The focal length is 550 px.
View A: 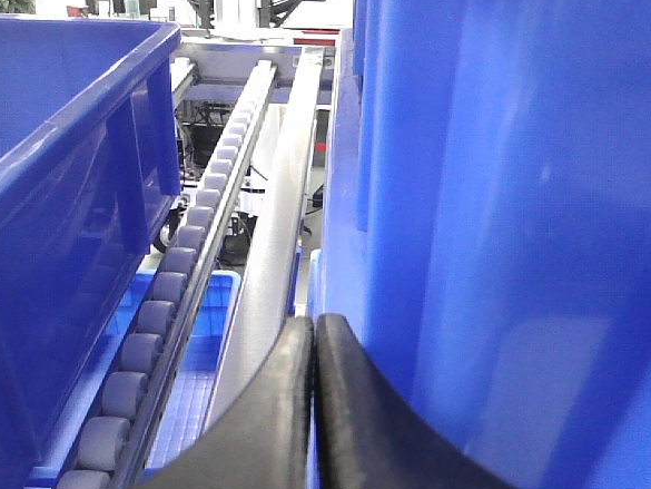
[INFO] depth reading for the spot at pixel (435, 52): 105 millimeters
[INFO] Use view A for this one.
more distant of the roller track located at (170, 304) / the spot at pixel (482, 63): The roller track located at (170, 304)
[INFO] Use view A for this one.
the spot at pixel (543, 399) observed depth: 113 millimeters
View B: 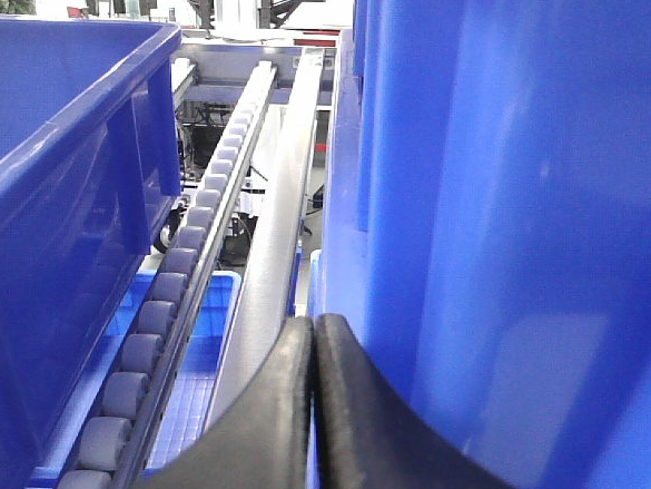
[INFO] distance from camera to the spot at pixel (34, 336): 287 millimeters
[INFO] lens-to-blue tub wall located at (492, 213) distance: 92 millimeters
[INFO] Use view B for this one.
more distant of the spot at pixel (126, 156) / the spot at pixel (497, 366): The spot at pixel (126, 156)
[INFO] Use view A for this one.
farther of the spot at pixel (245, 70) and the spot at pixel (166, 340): The spot at pixel (245, 70)
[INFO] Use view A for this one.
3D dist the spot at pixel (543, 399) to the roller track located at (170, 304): 336 millimeters
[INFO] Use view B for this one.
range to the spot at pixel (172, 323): 404 millimeters
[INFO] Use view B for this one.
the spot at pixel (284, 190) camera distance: 563 millimeters
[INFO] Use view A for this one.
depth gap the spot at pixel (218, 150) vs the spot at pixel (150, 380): 254 millimeters
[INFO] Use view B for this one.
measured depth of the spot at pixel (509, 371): 108 millimeters
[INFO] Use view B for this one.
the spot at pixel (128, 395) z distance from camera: 352 millimeters
